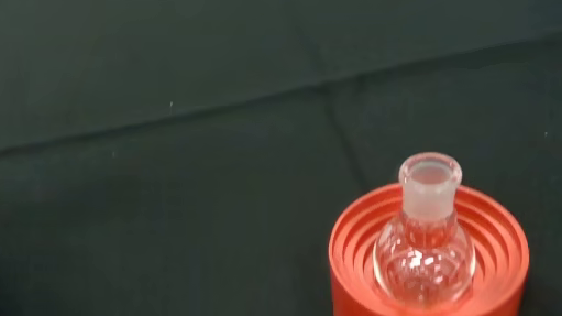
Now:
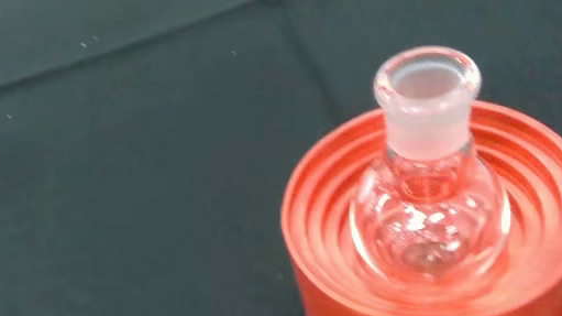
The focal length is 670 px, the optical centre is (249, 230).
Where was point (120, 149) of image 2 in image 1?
[200, 189]
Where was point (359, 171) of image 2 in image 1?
[381, 223]
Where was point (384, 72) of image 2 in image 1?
[405, 164]
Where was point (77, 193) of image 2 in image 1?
[167, 218]
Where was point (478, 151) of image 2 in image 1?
[459, 219]
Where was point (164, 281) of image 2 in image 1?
[232, 287]
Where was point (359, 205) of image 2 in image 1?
[379, 246]
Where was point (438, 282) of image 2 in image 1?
[426, 303]
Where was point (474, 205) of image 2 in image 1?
[454, 255]
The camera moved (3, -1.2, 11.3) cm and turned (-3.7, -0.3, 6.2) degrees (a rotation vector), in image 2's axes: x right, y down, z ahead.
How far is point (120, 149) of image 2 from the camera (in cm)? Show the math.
In image 1: (200, 189)
Lens distortion: small
With the camera's turn undone = (200, 189) rotated by (3.7, 0.3, -6.2) degrees = (197, 151)
Disparity in x = 197 - 120 = 77 px
Pixels from centre = 197 - 249 = -52 px
Depth = (focal length * move right - pixels from centre * move ahead) / disparity = (670 * 3 - (-52) * 11.3) / 77 = (2010 - (-587.6)) / 77 = 2597.6 / 77 = 33.7 cm
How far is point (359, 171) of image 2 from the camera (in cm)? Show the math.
In image 1: (381, 223)
Lens distortion: small
With the camera's turn undone = (381, 223) rotated by (3.7, 0.3, -6.2) degrees = (381, 165)
Disparity in x = 381 - 359 = 22 px
Pixels from centre = 381 - 249 = 132 px
Depth = (focal length * move right - pixels from centre * move ahead) / disparity = (670 * 3 - 132 * 11.3) / 22 = (2010 - 1491.6) / 22 = 518.4 / 22 = 23.6 cm
